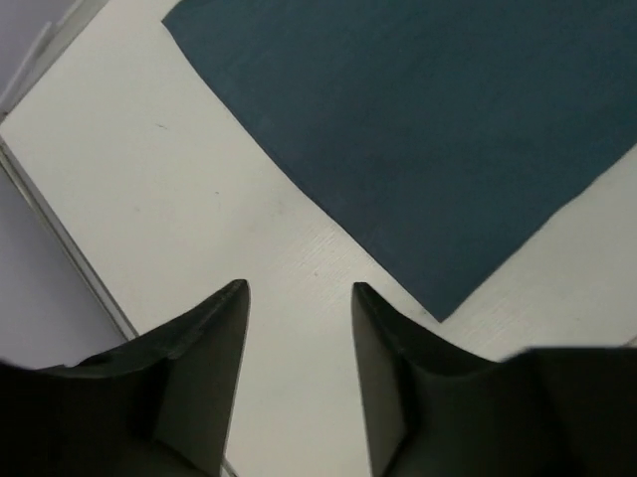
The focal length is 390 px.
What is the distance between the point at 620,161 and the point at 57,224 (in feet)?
2.132

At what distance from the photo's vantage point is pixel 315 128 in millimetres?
423

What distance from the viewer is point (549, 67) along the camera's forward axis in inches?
14.55

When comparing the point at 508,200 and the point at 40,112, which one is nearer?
the point at 508,200

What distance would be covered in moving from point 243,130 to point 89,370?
1.350 feet

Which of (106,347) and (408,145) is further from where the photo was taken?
(106,347)

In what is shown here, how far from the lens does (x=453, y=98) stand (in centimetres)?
38.9

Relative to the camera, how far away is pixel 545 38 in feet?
1.219

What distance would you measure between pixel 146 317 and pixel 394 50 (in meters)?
0.418

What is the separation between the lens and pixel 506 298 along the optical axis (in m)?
0.379

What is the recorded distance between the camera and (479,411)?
44 mm

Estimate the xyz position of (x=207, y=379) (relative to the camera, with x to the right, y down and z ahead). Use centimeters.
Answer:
(-2.6, 3.3, 9.6)

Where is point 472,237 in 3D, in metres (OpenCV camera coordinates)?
(0.157, -0.008, 0.386)

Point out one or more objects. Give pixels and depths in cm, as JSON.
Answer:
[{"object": "teal shirt", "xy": [448, 130], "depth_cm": 39.0}]

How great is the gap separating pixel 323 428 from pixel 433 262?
0.214 m

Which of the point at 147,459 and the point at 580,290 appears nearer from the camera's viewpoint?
the point at 147,459

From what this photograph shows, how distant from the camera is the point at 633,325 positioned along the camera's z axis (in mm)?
353

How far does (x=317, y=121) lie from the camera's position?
42.2 cm
